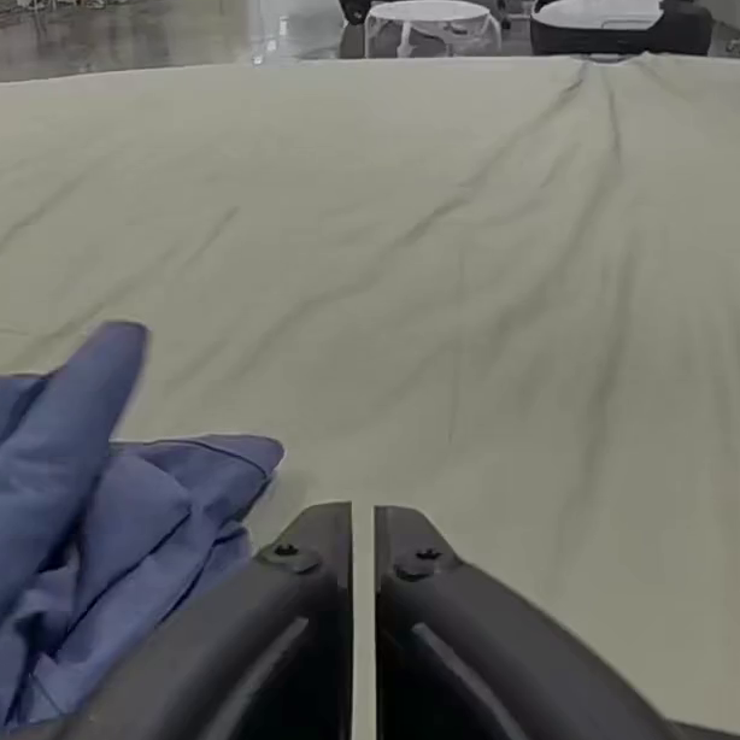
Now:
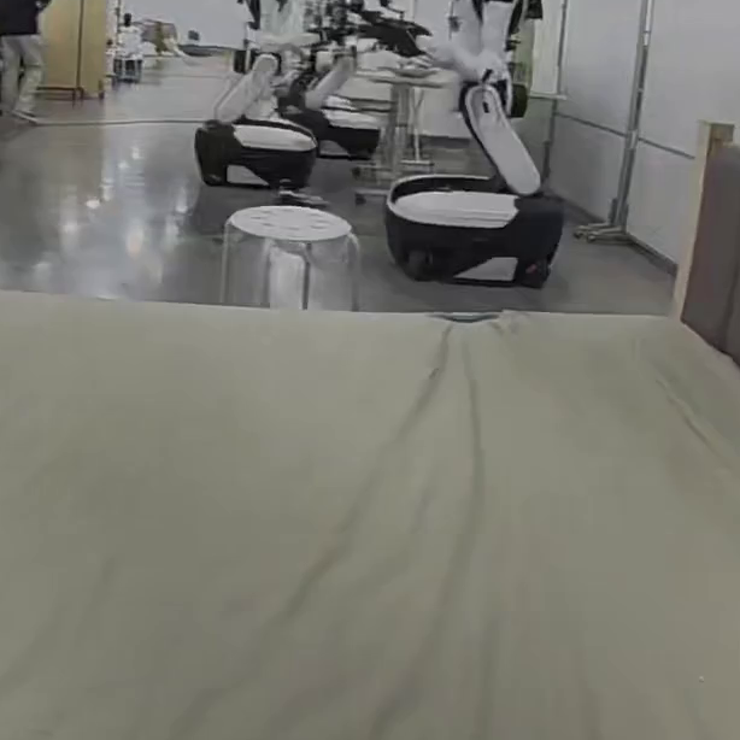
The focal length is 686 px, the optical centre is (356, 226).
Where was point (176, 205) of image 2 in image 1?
[321, 42]
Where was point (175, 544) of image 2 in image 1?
[295, 198]
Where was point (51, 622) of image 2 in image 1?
[157, 257]
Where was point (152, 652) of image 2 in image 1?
[258, 272]
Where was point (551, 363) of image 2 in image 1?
[693, 86]
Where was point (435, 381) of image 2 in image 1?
[572, 92]
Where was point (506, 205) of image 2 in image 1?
[651, 7]
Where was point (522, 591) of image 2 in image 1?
[663, 229]
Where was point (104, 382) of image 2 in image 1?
[236, 109]
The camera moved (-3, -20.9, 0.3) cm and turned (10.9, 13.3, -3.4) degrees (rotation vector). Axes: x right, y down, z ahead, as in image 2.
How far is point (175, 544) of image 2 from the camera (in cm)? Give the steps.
Same point in image 1: (295, 198)
Lens distortion: too large to triangulate
Depth ≈ 57.1 cm
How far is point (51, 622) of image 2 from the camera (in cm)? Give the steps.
Same point in image 1: (157, 257)
Lens distortion: too large to triangulate
Depth ≈ 45.2 cm
